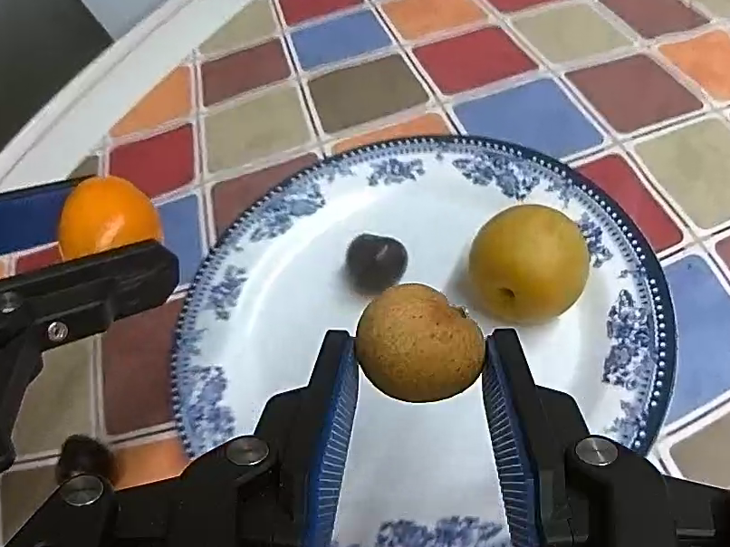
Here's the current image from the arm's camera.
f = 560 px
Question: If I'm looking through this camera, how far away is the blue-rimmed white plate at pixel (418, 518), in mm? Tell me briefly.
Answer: Roughly 178 mm.

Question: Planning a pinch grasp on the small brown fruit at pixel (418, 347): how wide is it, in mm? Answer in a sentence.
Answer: I'd put it at 26 mm.

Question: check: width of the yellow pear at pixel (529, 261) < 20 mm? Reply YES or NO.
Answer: NO.

